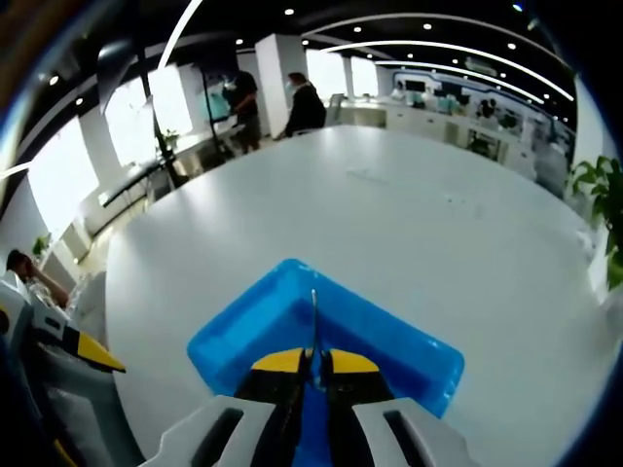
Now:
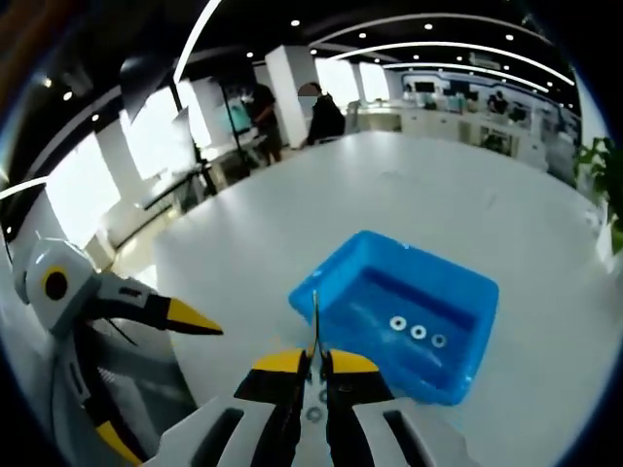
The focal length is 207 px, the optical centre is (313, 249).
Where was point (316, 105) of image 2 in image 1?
[297, 95]
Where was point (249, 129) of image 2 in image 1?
[227, 118]
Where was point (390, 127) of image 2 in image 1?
[375, 123]
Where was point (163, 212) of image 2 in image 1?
[138, 200]
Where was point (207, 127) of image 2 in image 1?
[189, 113]
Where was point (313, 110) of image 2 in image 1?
[294, 100]
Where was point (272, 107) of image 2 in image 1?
[254, 96]
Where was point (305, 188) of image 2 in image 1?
[260, 187]
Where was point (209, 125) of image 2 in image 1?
[191, 111]
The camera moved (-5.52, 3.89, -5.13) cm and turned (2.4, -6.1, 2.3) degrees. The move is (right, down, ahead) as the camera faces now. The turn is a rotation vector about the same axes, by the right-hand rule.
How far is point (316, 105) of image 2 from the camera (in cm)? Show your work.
Same point in image 1: (297, 95)
Lens distortion: too large to triangulate
Depth by eye ≈ 150.4 cm
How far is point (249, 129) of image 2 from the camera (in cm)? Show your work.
Same point in image 1: (227, 118)
Lens distortion: too large to triangulate
Depth by eye ≈ 155.1 cm
